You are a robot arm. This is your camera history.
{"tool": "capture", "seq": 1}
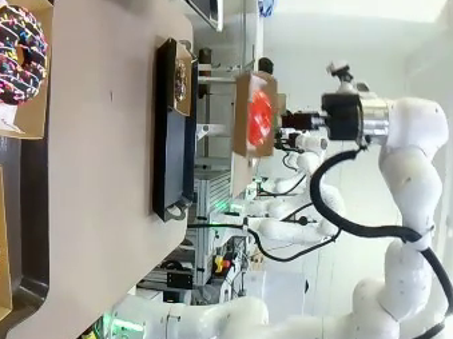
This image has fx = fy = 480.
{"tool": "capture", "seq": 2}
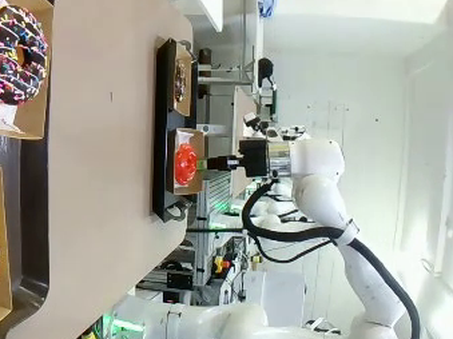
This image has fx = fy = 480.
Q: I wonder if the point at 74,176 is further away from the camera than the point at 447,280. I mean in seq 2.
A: no
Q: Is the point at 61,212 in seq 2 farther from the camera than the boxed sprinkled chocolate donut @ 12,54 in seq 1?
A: yes
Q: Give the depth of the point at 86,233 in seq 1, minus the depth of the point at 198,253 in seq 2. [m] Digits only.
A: -1.90
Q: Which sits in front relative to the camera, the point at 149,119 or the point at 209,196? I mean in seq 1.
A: point at 149,119
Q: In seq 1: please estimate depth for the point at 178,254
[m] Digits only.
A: 2.67
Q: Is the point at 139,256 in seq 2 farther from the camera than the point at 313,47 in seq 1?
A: no
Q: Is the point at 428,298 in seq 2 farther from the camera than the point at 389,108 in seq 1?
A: yes
